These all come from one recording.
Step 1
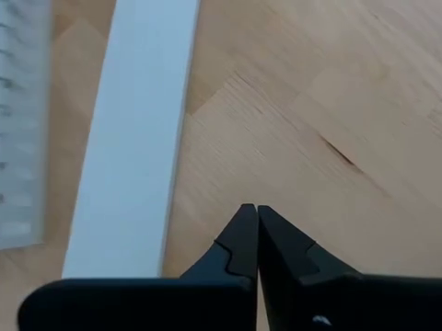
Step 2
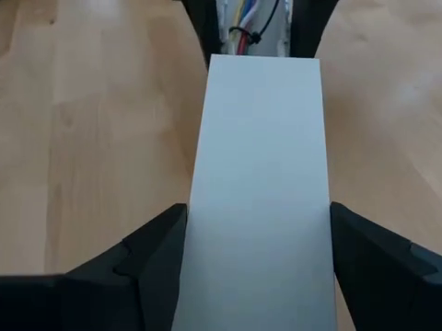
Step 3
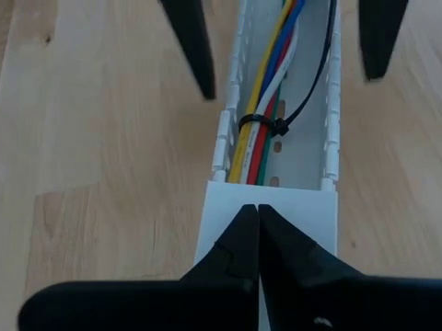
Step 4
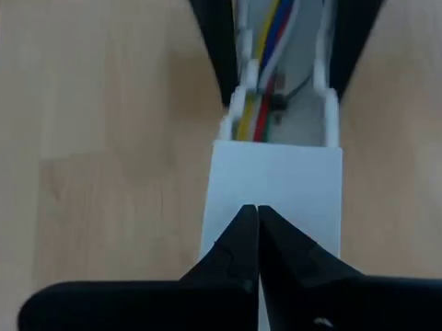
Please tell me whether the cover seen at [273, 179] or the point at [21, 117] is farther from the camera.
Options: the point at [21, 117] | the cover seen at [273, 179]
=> the point at [21, 117]
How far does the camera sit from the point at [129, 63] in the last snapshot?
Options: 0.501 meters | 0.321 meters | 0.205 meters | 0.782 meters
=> 0.205 meters
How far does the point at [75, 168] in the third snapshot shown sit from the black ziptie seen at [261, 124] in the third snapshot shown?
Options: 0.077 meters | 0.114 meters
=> 0.114 meters
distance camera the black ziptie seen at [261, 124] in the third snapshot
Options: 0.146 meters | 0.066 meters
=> 0.146 meters
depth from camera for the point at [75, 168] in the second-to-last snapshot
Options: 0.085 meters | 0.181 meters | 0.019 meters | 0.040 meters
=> 0.181 meters
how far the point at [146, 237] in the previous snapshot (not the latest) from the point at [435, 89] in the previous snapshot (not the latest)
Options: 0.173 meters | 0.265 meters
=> 0.173 meters
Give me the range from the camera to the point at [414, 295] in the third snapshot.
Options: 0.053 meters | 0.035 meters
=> 0.035 meters
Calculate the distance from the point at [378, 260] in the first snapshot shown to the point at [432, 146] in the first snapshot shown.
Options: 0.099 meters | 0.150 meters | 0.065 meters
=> 0.065 meters
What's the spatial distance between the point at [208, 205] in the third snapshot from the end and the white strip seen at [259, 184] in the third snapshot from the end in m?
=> 0.019 meters
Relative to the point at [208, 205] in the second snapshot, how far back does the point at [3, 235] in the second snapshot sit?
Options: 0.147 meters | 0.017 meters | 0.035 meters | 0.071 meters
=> 0.071 meters
